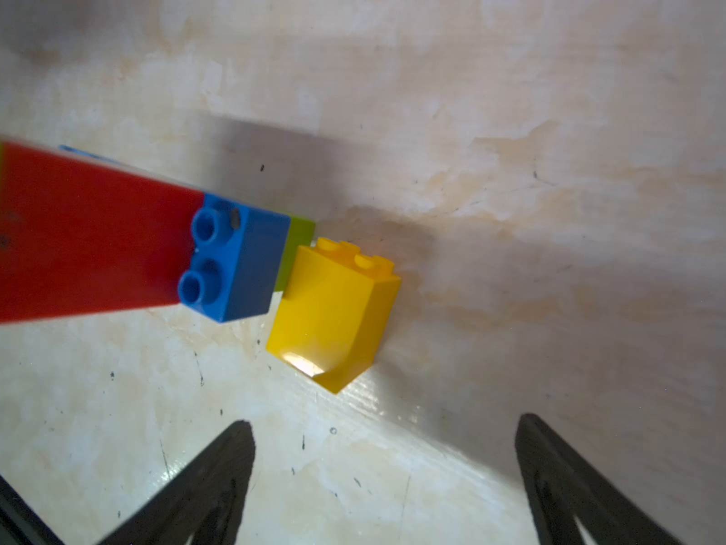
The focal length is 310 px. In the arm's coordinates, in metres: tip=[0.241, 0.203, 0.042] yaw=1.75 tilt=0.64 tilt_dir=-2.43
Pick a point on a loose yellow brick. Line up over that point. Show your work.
Loose yellow brick: at (333, 310)
Spot straight below the gripper: (414, 400)
Error right in the image ~ -0.020 m
Error up in the image ~ 0.036 m
Image right, in the arm's axes = (cos(yaw), sin(yaw)) = (cos(1.75), sin(1.75)) = (-0.178, 0.984)
Image up, in the arm's axes = (-sin(yaw), cos(yaw)) = (-0.984, -0.178)
Move = error right * image right + error up * image up = -0.020 * (-0.178, 0.984) + 0.036 * (-0.984, -0.178) = (-0.032, -0.026) m
Target = tip + move = (0.241, 0.203) + (-0.032, -0.026) = (0.209, 0.177) m
Distance to move = sqrt((-0.032)**2 + (-0.026)**2) = 0.041 m
Already lined up (within 0.02 m)? 0.041 >= 0.02, so no
